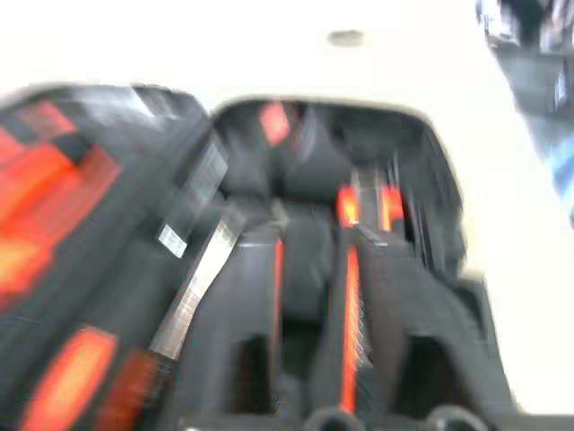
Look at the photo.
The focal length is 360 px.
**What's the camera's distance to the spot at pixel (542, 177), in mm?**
about 198 mm

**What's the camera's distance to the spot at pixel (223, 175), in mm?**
about 157 mm

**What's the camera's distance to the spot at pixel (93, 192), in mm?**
about 139 mm

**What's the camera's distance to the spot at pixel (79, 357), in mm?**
about 91 mm

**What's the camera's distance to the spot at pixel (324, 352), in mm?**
about 90 mm

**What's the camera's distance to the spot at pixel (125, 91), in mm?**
about 196 mm

